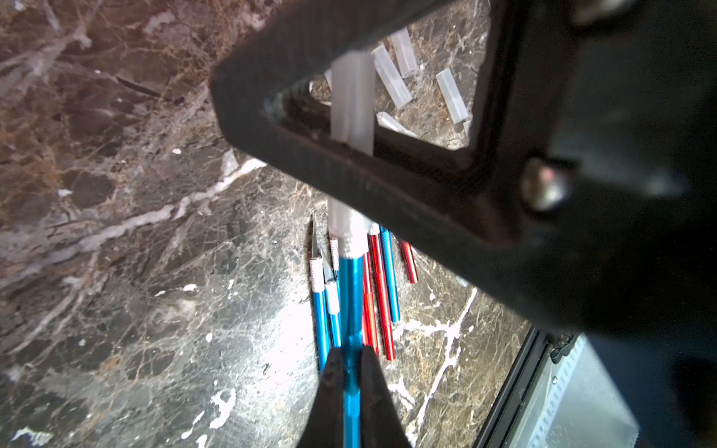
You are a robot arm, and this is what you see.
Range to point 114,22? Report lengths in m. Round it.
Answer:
The depth is 0.12 m.
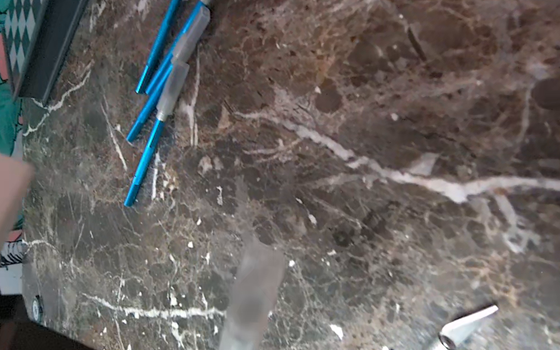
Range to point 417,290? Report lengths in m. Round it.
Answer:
The depth is 0.17 m.
